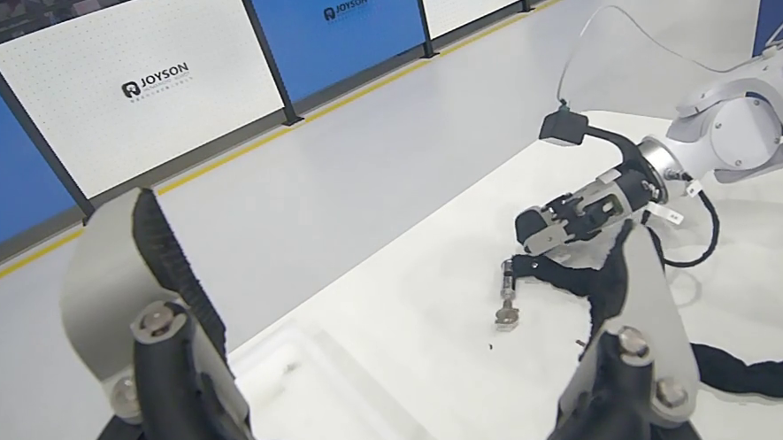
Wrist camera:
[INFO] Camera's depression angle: 33°
